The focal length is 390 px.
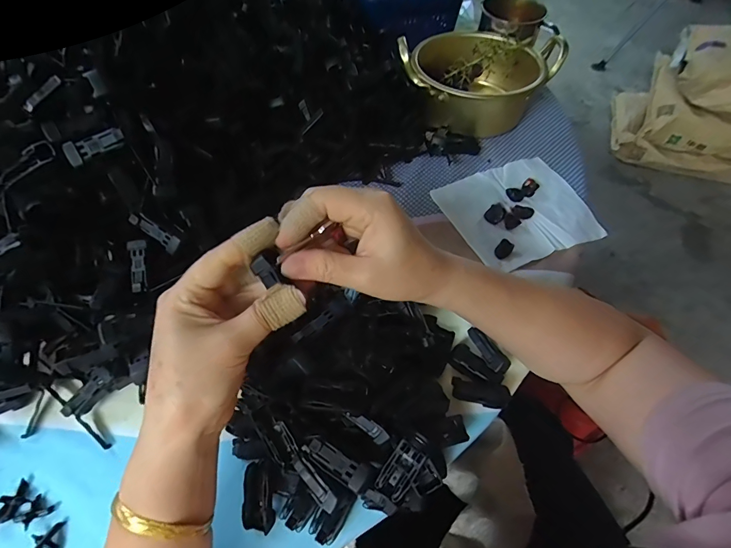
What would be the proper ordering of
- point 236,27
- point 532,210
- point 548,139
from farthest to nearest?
point 548,139 > point 532,210 > point 236,27

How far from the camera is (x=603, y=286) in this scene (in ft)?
4.467

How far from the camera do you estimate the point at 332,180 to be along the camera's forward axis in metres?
0.472

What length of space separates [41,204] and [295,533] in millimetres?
323

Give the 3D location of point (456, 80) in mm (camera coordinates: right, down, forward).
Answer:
(136, -288, 586)

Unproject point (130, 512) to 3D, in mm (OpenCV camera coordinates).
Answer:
(-125, 127, 209)

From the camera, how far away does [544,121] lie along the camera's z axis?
55.7 cm

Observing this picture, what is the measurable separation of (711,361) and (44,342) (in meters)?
1.645

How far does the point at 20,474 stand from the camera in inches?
11.94

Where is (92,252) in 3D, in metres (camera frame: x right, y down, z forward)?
(-0.241, -0.019, 0.347)

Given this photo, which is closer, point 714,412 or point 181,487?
point 181,487

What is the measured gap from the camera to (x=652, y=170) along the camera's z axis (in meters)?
1.867

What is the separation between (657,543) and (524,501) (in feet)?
0.751

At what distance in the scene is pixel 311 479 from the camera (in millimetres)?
276

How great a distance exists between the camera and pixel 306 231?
24.1 cm

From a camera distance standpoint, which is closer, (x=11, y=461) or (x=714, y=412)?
(x=714, y=412)

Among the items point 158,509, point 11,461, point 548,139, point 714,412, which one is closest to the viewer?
point 158,509

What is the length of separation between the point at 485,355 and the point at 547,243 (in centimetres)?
16.3

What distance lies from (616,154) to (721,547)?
206.1cm

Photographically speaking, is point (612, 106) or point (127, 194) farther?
point (612, 106)

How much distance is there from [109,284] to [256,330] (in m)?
0.178

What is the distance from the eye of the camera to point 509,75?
0.569 metres

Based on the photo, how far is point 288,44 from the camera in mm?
404
